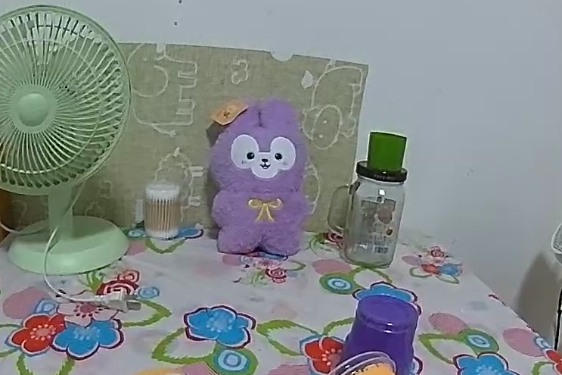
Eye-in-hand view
<question>With focus locked on the purple plush toy, does the green fan sit in front of the focus or behind the focus?
1) behind the focus
2) in front of the focus</question>
<answer>2</answer>
<question>Someone sharing the camera's viewpoint is told to glance toward the green fan. With 12 o'clock straight ahead, should they glance nearer 3 o'clock or 9 o'clock?
1) 3 o'clock
2) 9 o'clock</question>
<answer>2</answer>
<question>A tight bounding box around the green lid must grow to also include the purple plush toy. Which side edge has to be pushed outward, the left or right one?
1) right
2) left</question>
<answer>2</answer>
<question>Put a dot at the midpoint of the green lid and the purple plush toy: is the purple plush toy to the dot's left or right?
1) left
2) right</question>
<answer>1</answer>
<question>Which side border of the image, right or left, has less space between it and the green fan?
1) right
2) left</question>
<answer>2</answer>
<question>If a ripple spread out evenly in all directions from the camera, which object would it pass first, the green fan or the purple plush toy?
1) the purple plush toy
2) the green fan</question>
<answer>2</answer>
